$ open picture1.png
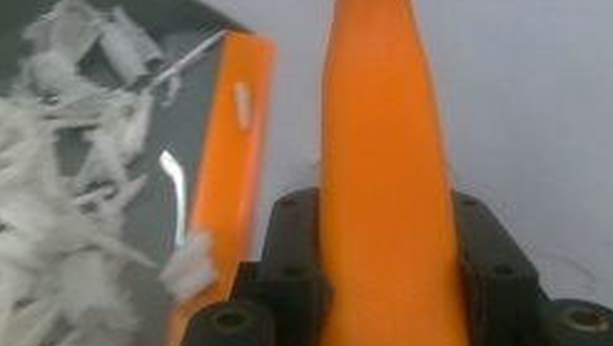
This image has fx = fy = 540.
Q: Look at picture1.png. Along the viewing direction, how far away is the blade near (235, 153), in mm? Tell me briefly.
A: Maybe 167 millimeters.
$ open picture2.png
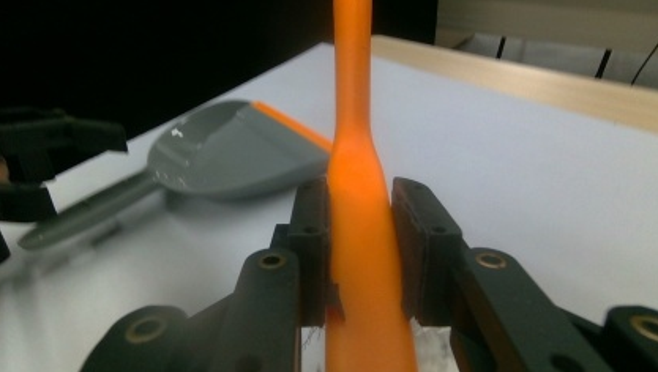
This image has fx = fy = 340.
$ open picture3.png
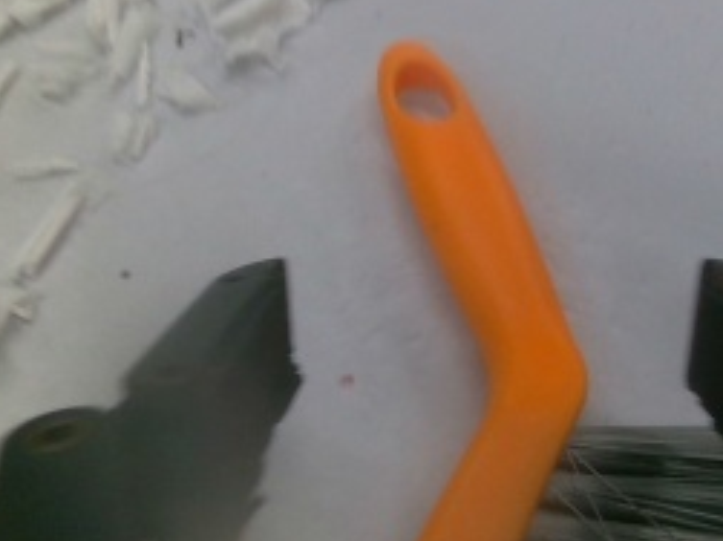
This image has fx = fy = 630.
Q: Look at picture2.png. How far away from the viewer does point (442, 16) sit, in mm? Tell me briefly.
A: Estimated at 1540 millimeters.
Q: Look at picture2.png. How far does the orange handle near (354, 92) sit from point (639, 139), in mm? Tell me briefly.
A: About 269 millimeters apart.
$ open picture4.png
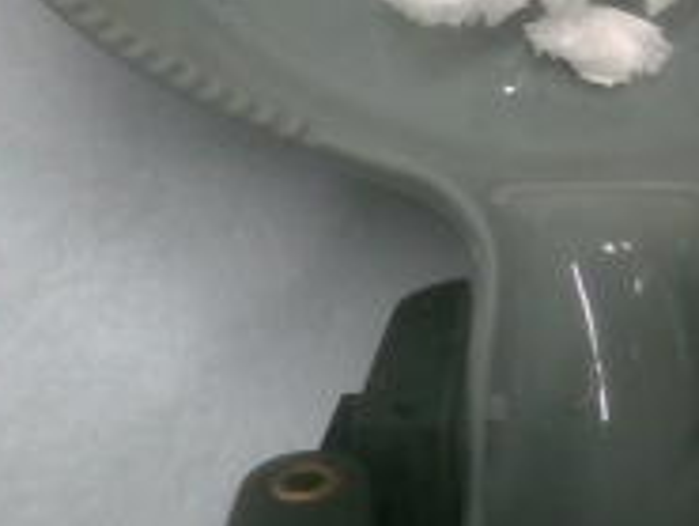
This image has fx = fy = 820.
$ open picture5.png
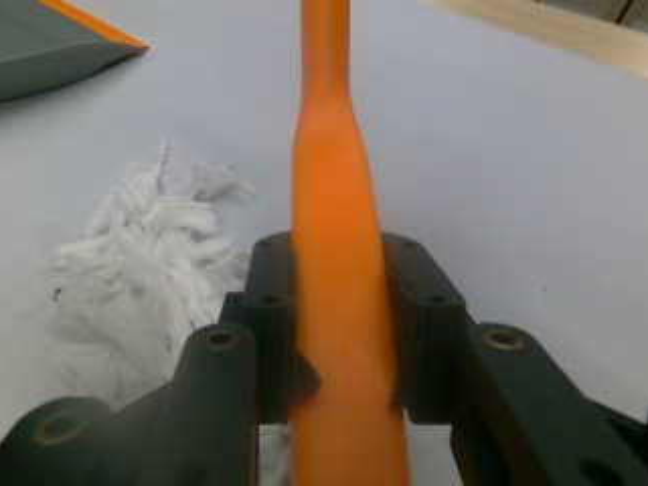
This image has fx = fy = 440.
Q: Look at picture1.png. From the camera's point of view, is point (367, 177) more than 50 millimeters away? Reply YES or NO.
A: YES.
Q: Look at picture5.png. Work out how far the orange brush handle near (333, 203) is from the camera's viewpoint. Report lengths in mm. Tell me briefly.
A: About 110 millimeters.
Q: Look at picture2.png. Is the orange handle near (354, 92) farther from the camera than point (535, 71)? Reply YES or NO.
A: NO.
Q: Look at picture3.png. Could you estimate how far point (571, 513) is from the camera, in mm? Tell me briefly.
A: About 123 millimeters from the camera.
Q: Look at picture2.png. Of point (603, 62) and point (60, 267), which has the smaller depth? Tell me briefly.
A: Closer: point (60, 267)
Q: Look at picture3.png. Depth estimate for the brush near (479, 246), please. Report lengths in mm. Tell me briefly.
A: Close to 141 millimeters.
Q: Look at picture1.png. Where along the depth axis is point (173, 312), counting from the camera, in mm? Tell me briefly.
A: About 142 millimeters from the camera.
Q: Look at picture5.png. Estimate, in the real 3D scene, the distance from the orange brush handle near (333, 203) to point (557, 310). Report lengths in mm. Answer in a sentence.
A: I'd say 116 millimeters.
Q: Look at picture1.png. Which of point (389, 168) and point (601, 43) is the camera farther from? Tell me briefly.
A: Looks like point (601, 43).
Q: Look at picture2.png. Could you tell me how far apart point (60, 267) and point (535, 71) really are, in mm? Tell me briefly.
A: About 516 millimeters apart.
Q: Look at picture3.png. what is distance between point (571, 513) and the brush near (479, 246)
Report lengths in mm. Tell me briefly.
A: Roughly 60 millimeters in a straight line.
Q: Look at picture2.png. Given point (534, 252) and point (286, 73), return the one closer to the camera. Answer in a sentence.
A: It's point (534, 252).
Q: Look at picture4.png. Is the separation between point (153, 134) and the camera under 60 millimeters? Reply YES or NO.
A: NO.
